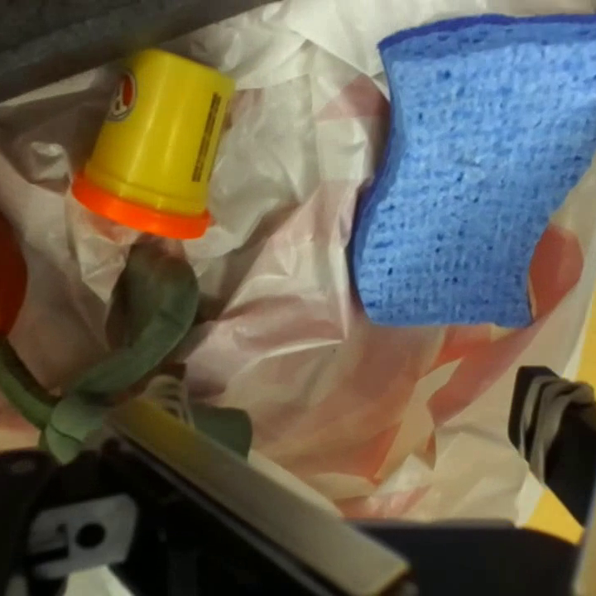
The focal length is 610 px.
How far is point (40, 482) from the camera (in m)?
0.101
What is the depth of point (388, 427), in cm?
27.6
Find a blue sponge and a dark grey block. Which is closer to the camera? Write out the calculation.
Blue sponge: at (482, 173), depth ≈ 21.4 cm
Dark grey block: at (36, 40), depth ≈ 17.4 cm
Compare the depths: 17.4 < 21.4
Answer: dark grey block
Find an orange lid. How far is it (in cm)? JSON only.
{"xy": [144, 210], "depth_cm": 20.6}
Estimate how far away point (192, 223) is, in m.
0.214
